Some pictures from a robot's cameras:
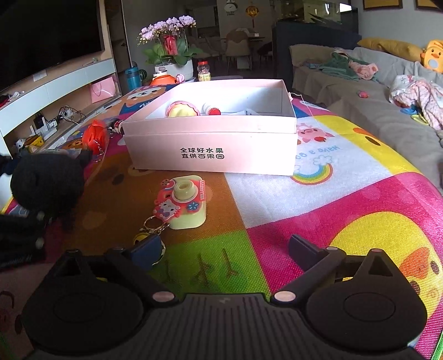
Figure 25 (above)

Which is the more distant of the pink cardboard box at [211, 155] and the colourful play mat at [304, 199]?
The pink cardboard box
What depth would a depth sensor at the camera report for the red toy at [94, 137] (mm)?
About 283 millimeters
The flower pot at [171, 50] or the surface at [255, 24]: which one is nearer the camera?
The flower pot at [171, 50]
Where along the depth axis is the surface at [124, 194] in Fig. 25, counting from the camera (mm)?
About 218 millimeters
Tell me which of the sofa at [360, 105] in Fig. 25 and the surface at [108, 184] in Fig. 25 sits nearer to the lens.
The surface at [108, 184] in Fig. 25
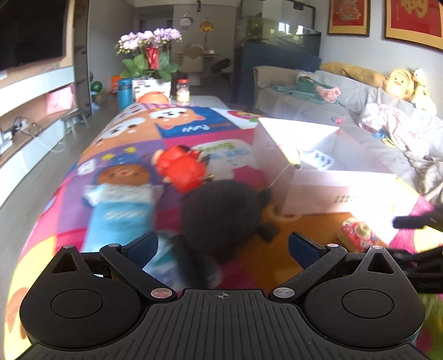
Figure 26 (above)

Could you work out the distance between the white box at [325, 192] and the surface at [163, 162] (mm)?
About 217 millimeters
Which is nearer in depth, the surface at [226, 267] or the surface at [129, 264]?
The surface at [129, 264]
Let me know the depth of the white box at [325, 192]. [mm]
About 236 millimeters
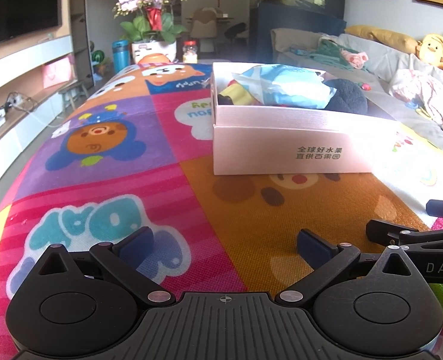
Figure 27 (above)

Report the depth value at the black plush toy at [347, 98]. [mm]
About 205 millimeters
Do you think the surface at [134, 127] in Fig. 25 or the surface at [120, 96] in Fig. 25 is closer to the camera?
The surface at [134, 127] in Fig. 25
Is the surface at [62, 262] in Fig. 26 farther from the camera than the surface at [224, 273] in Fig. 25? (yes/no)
No
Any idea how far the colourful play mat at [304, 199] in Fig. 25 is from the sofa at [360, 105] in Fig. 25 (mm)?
About 804 millimeters
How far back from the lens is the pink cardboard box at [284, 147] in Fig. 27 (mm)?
About 189 millimeters
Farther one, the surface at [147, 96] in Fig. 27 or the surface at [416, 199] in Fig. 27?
The surface at [147, 96] in Fig. 27
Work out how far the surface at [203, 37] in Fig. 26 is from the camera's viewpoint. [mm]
About 4192 millimeters
